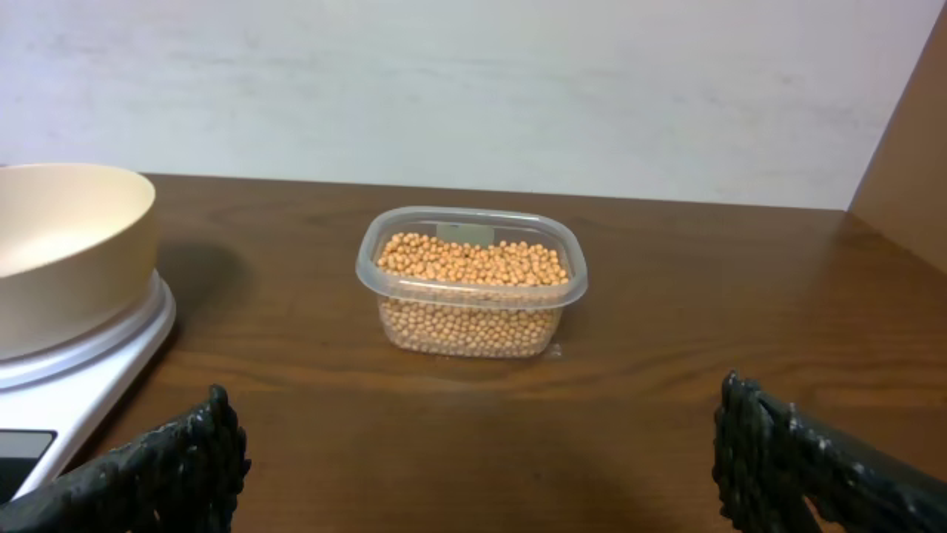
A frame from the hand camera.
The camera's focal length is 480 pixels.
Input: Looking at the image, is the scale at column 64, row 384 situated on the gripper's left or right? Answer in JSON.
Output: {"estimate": "left"}
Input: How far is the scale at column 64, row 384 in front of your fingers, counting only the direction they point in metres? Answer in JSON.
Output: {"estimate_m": 0.150}
